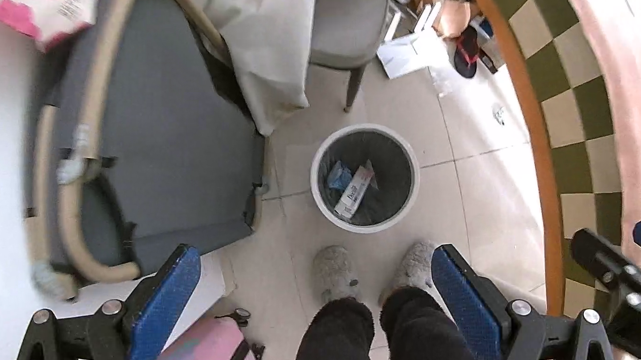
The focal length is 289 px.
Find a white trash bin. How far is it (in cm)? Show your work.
Pixel: (320, 194)
Endpoints: (310, 178), (418, 178)
Size in the image = 418 − 310 = 108 px
True size ≈ 24.8 cm
Depth = focal length × true size ÷ size in the image = 289 × 24.8 ÷ 108 = 66.4 cm
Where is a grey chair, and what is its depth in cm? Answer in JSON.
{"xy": [349, 9], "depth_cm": 50.8}
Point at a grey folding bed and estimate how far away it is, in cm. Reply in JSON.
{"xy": [162, 126], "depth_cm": 36.0}
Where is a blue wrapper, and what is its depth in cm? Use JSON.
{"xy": [338, 174], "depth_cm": 76.5}
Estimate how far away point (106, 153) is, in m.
0.254
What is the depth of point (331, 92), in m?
0.937
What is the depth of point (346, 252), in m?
0.867
